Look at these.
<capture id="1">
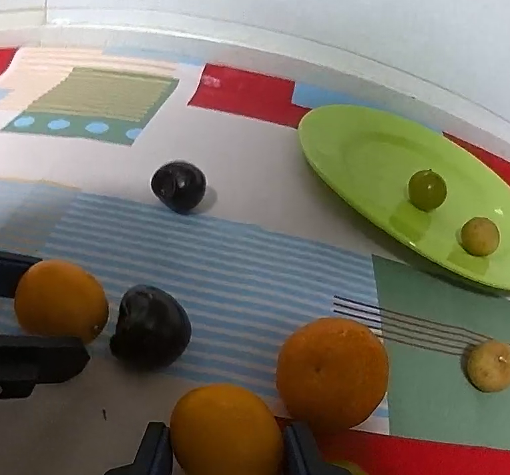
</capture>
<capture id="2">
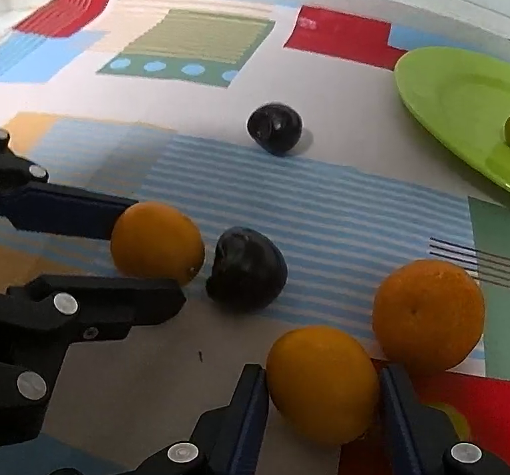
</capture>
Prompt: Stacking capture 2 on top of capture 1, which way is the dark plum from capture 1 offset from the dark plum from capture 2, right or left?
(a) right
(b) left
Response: b

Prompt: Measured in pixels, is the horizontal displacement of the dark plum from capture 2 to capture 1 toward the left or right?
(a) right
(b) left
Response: b

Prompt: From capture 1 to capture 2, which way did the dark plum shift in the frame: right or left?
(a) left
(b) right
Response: b

